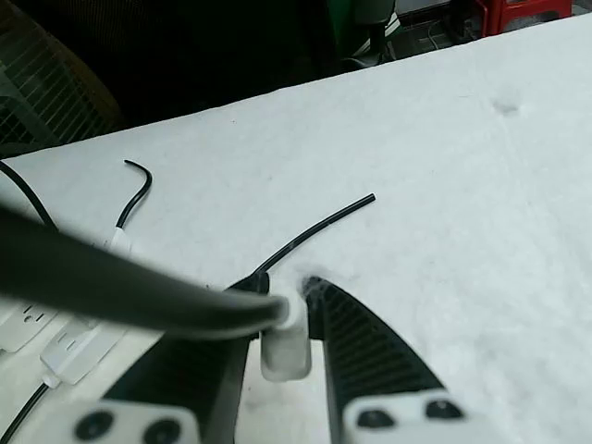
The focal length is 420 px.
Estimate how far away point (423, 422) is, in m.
0.075
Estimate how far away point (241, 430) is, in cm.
21.7
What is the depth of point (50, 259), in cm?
5.1
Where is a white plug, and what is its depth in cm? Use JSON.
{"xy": [284, 351], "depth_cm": 11.9}
